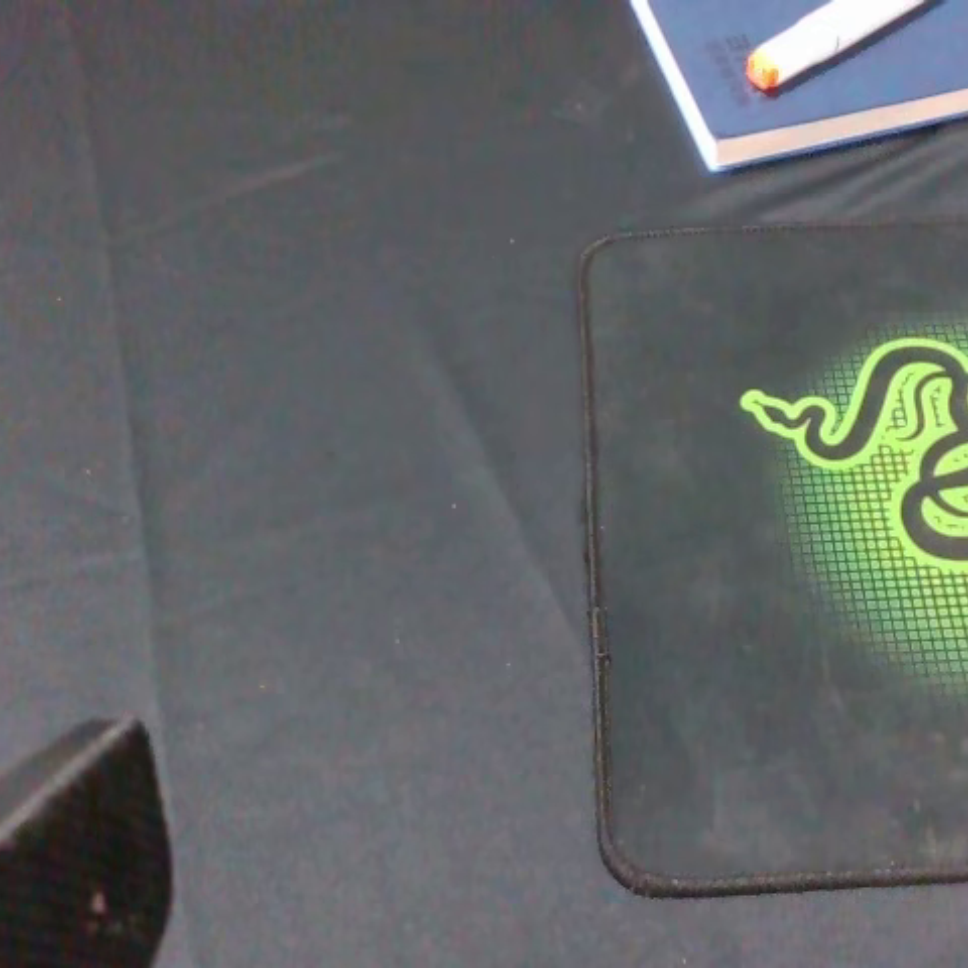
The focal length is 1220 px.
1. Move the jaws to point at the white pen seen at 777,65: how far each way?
Right 0.058m, then up 0.041m.
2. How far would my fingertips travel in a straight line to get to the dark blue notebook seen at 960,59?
0.447m.
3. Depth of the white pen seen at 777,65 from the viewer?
0.476m.
